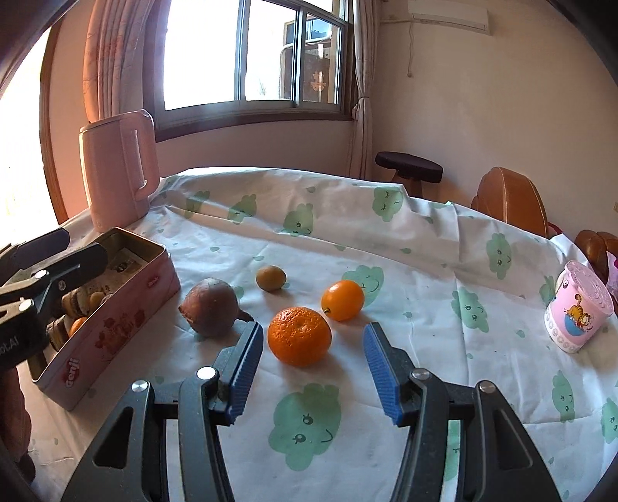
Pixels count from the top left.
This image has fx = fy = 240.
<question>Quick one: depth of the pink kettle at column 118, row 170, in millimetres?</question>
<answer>Estimated at 290 millimetres.</answer>
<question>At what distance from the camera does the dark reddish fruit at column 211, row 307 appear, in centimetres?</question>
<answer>Approximately 16.4 centimetres.</answer>
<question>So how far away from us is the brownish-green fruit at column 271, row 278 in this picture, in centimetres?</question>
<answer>22.7 centimetres from the camera.</answer>
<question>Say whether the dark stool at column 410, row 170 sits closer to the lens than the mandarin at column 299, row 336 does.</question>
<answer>No</answer>
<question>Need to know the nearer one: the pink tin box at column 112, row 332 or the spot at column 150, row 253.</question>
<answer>The pink tin box at column 112, row 332, it seems.</answer>
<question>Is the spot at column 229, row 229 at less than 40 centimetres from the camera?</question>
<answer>Yes</answer>
